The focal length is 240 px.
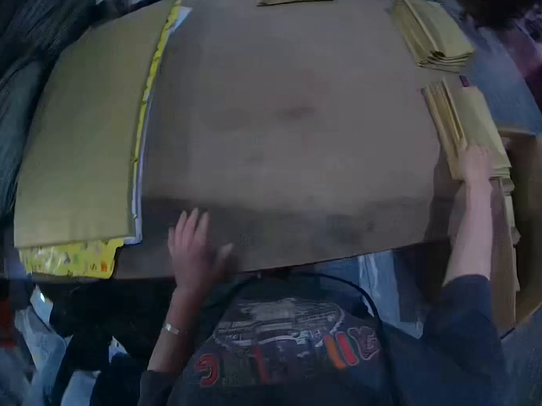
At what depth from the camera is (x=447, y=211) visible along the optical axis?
43.0 cm

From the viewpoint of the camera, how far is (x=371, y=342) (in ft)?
0.65

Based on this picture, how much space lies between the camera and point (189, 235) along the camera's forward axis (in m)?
0.40

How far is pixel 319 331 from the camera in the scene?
0.738ft

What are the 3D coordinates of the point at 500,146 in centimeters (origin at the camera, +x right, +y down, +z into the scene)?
(55.4, -14.7, 38.4)

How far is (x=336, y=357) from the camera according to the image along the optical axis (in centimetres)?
19.1

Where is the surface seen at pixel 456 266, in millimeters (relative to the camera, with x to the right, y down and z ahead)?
(297, 106, 301)

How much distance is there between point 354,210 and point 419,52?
0.51 meters

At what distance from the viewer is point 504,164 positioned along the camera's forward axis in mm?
364

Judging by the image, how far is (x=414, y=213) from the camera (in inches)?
17.23

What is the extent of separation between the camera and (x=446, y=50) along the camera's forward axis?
45.0cm

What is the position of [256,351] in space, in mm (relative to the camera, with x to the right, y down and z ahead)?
(-21, 149, 213)

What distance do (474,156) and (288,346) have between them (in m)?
0.48

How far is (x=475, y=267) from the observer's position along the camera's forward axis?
27.4cm
